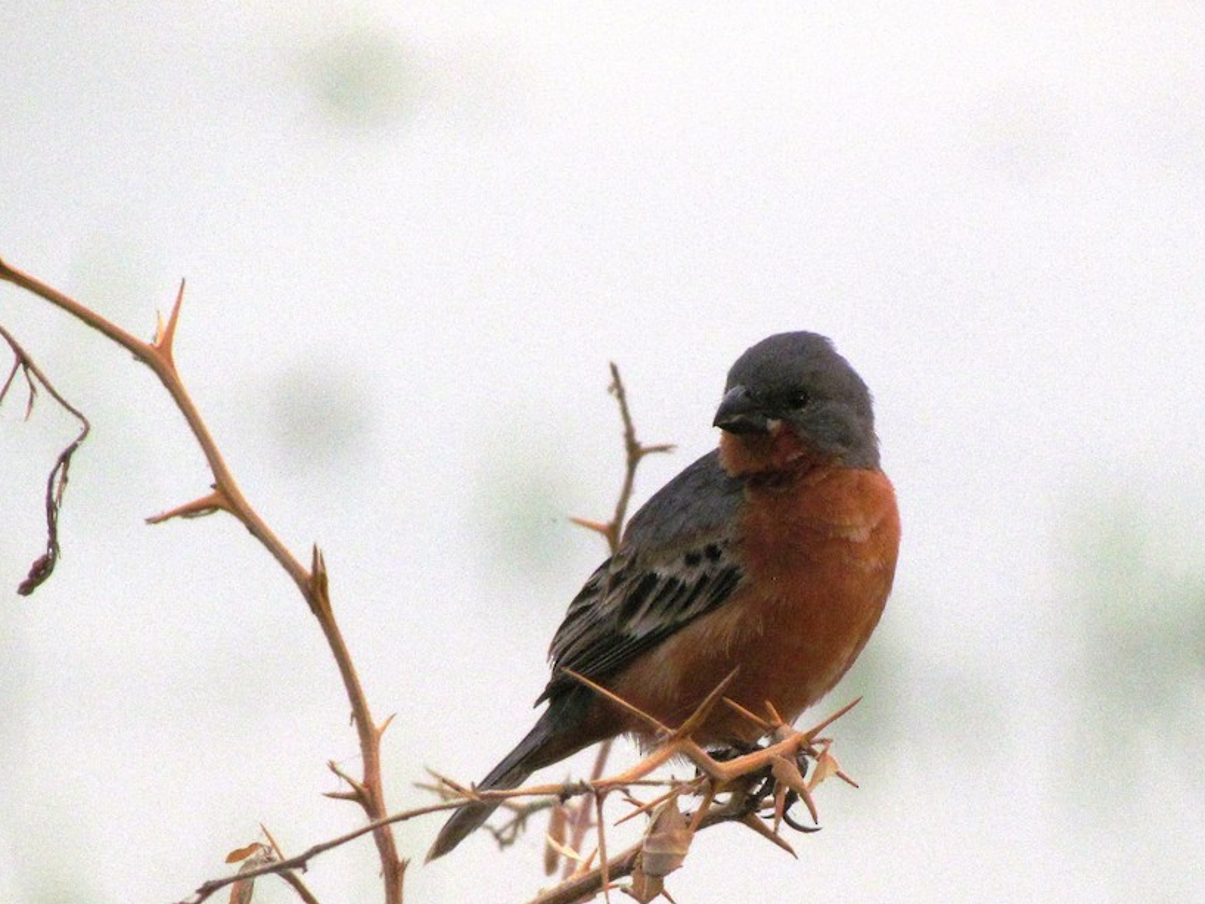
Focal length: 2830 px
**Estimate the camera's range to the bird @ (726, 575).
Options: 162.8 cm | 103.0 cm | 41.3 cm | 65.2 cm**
41.3 cm

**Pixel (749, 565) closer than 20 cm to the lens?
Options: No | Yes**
No

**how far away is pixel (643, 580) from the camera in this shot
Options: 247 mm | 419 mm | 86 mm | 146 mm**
419 mm

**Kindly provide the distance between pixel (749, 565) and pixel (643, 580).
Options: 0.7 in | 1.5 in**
0.7 in

